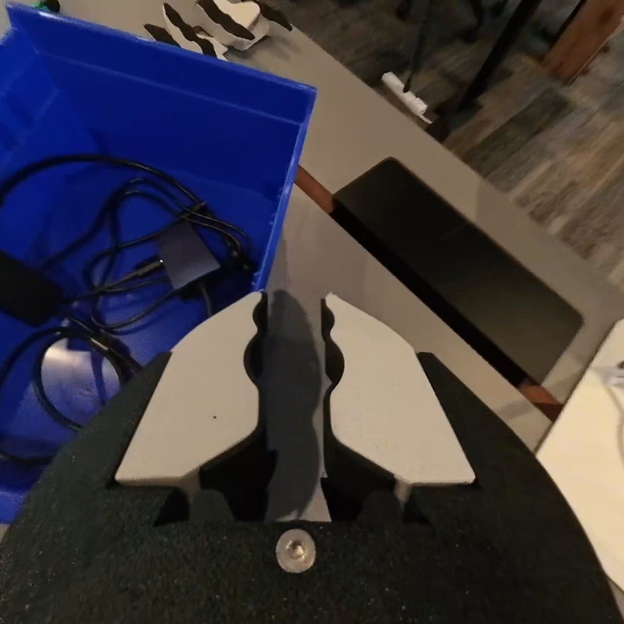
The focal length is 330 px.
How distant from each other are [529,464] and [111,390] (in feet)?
0.806

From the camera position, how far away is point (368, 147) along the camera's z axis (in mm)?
371

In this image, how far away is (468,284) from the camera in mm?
322

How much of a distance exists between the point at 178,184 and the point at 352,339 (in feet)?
0.872

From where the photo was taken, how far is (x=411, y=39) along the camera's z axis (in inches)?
69.61

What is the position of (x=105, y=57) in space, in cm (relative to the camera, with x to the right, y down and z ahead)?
(-14.7, -17.9, 23.2)

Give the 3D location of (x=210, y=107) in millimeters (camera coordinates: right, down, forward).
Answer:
(-78, -155, 253)

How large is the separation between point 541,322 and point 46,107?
1.487ft

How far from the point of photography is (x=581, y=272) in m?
0.355

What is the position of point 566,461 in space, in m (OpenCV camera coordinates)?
(0.197, 0.118, 0.265)

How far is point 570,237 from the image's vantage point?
4.588 ft

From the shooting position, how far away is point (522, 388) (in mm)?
291

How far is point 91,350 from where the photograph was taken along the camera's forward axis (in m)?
0.233

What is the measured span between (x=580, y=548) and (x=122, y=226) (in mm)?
324

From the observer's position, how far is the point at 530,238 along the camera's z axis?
361 millimetres

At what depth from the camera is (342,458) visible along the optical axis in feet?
0.227

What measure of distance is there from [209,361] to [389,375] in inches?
1.90

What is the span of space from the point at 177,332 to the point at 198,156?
159 mm
